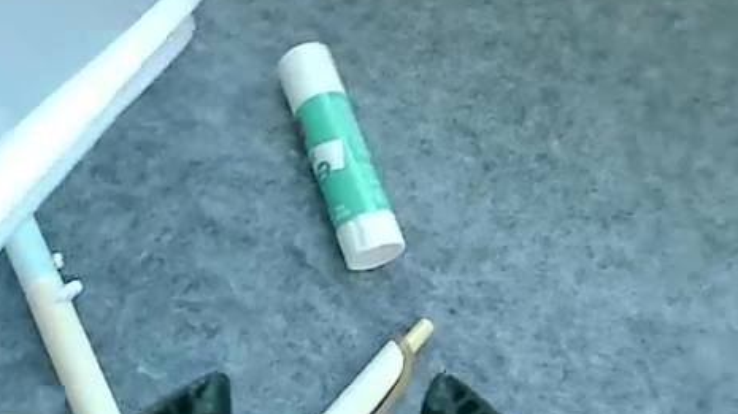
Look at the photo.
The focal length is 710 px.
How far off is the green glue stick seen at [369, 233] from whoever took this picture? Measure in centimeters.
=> 23.2 cm
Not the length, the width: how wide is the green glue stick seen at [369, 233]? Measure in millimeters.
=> 19 mm
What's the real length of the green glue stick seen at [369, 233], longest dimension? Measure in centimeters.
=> 8.5 cm
